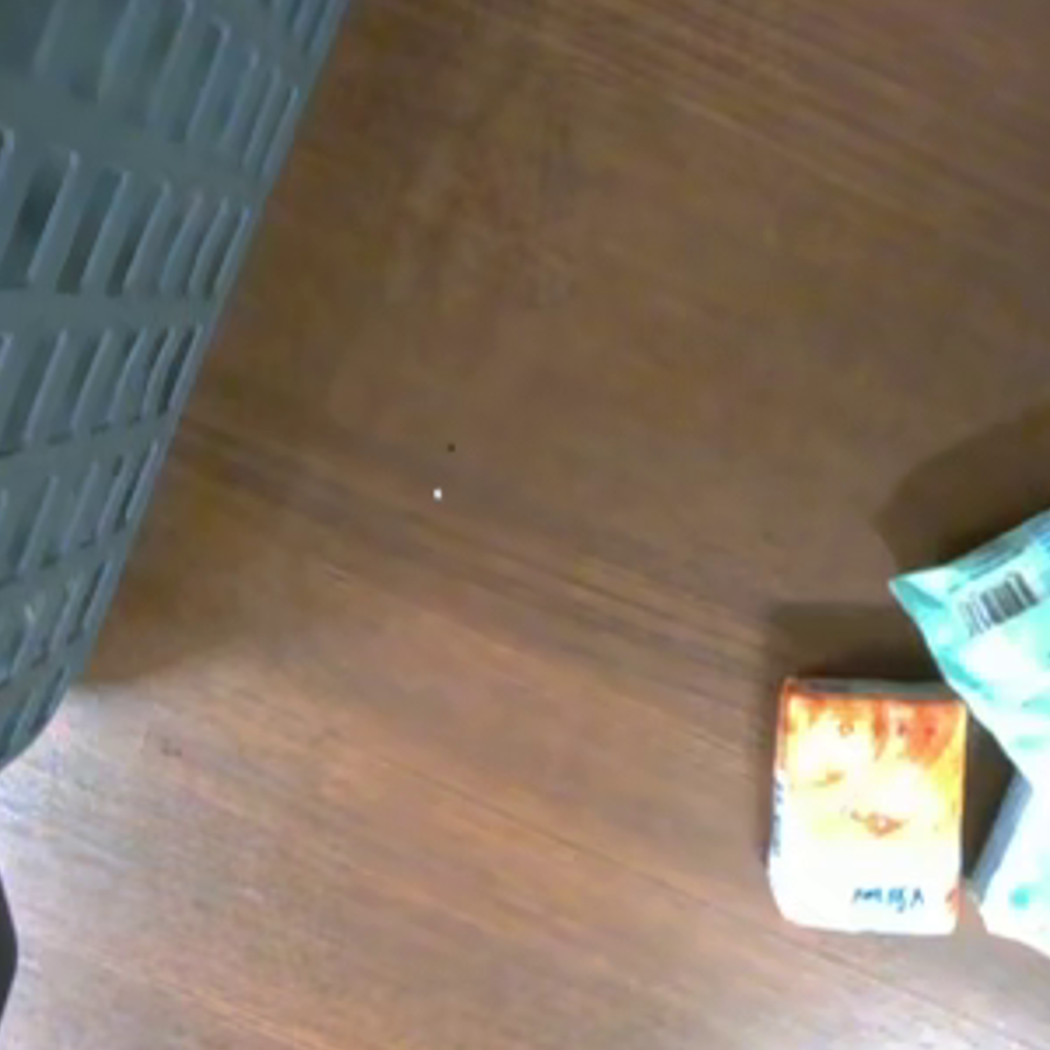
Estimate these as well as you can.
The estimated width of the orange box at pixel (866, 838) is 5.6 cm.
